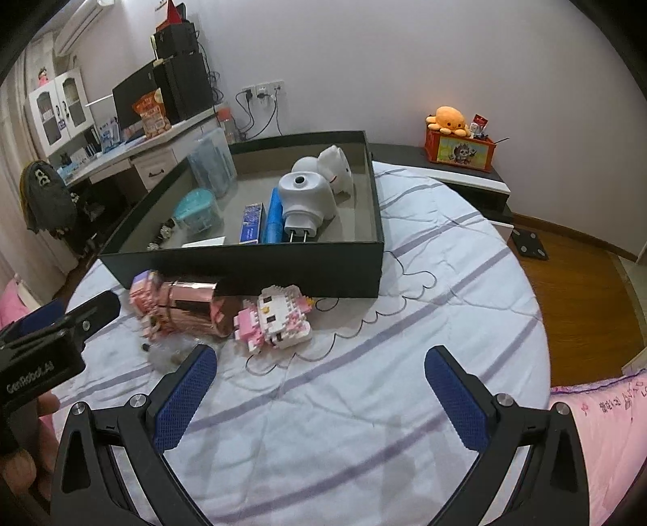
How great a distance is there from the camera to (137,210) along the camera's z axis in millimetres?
241

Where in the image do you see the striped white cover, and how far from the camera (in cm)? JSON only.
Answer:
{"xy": [364, 405], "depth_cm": 13.4}

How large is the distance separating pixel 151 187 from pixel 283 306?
4.193 ft

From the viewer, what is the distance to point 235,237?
25.2cm

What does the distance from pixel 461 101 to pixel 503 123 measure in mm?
271

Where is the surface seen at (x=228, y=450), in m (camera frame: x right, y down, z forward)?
(-0.056, 0.107, 0.120)

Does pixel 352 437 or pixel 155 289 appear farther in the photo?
pixel 155 289

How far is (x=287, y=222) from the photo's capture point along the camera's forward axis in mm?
217

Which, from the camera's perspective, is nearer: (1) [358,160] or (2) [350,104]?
(1) [358,160]

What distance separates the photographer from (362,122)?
110.8 cm

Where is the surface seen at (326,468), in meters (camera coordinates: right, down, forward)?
(0.004, 0.108, 0.110)

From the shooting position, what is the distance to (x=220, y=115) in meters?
1.062

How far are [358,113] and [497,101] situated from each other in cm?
77.1

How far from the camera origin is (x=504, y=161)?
1.012 metres

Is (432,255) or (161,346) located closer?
(161,346)

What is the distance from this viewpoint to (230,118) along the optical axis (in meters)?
1.097

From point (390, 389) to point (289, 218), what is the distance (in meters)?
0.159

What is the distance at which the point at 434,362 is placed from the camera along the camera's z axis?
9.8 cm
